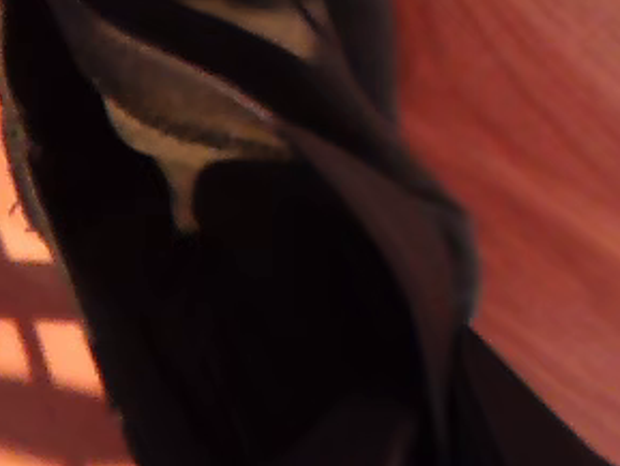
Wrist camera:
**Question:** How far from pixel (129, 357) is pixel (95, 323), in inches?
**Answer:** 0.3

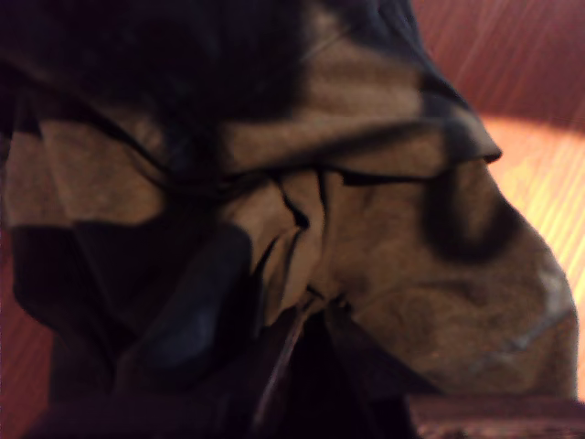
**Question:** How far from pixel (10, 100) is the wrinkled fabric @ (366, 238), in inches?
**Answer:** 4.6

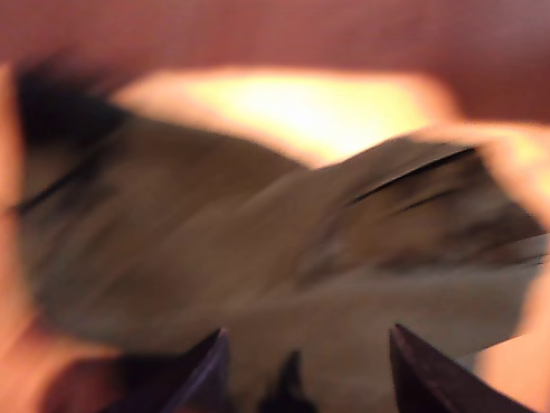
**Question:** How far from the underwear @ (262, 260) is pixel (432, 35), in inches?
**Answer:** 6.8

